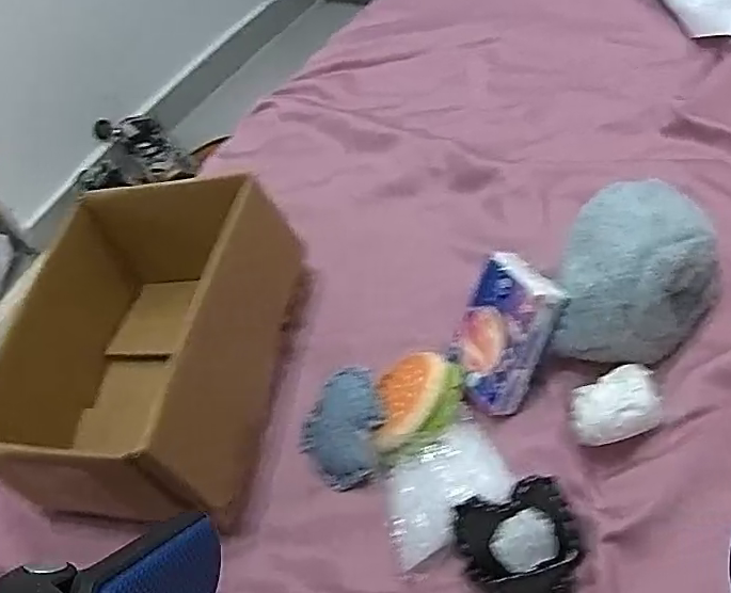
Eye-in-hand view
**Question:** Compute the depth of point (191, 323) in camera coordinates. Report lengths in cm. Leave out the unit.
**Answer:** 40.7

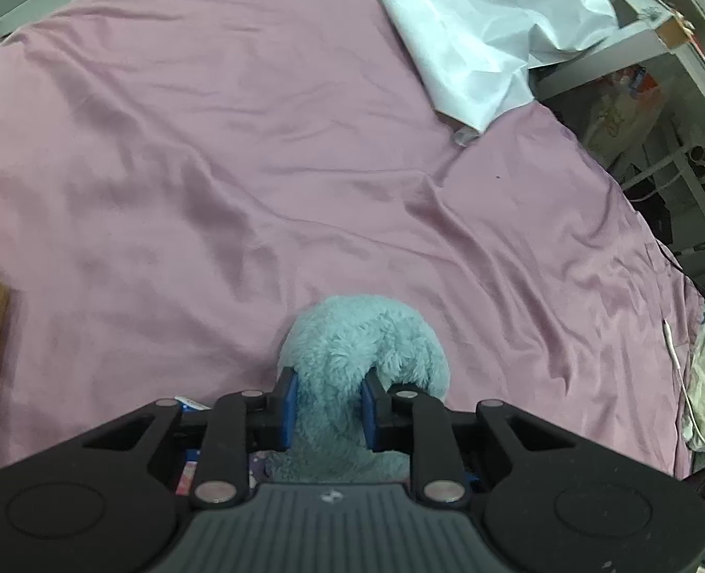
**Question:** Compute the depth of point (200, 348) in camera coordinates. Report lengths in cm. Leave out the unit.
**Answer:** 18.2

